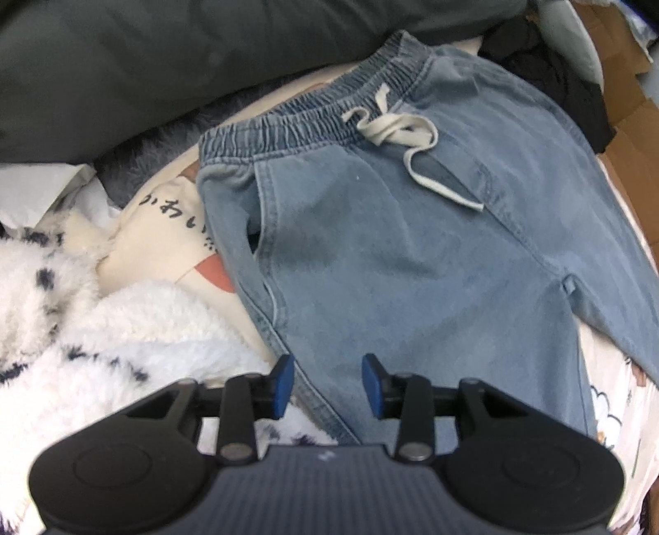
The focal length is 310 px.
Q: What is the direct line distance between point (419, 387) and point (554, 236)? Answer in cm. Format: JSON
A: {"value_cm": 31}
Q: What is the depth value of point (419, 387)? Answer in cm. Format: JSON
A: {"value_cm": 10}
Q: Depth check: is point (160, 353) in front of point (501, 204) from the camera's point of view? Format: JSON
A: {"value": true}
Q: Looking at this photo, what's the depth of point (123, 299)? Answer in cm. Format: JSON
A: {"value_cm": 17}
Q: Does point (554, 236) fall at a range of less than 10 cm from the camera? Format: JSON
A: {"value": false}
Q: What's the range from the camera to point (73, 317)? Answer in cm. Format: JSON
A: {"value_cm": 15}
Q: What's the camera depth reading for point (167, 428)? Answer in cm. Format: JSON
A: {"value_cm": 7}
